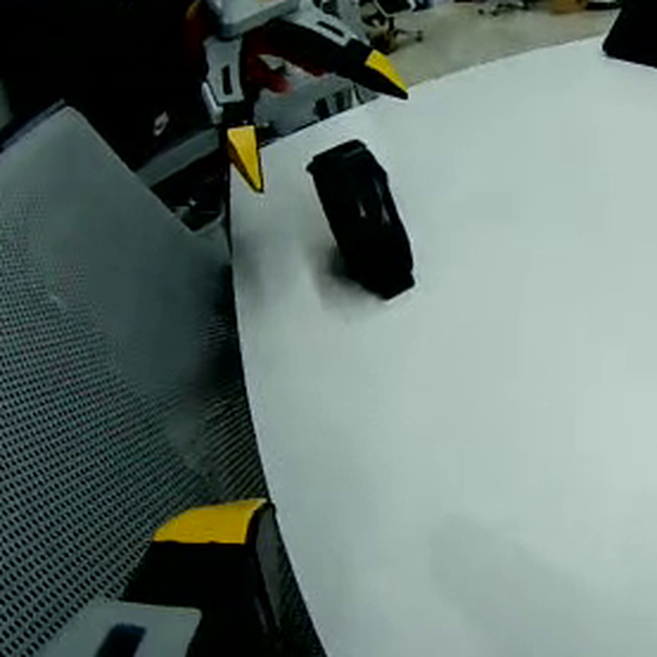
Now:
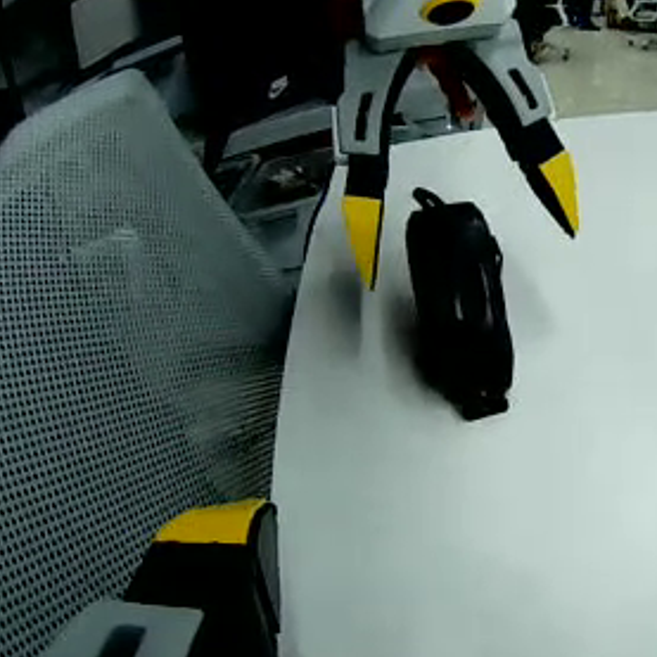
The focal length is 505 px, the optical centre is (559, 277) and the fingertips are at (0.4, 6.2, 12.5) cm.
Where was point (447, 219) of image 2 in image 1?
[338, 155]
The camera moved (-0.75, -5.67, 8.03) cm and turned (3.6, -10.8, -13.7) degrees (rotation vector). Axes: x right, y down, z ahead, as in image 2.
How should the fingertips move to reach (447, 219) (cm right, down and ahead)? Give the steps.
In image 1: (338, 155)
Lens distortion: too large to triangulate
Depth by eye ≈ 25.0 cm
Right of the camera ≈ -5.7 cm
Down from the camera ≈ -3.0 cm
From the fingertips = (right, down, depth) − fingertips = (-5.7, -3.0, 25.0) − (0.4, 6.2, 12.5) = (-6.1, -9.2, 12.5) cm
Between the fingers? no
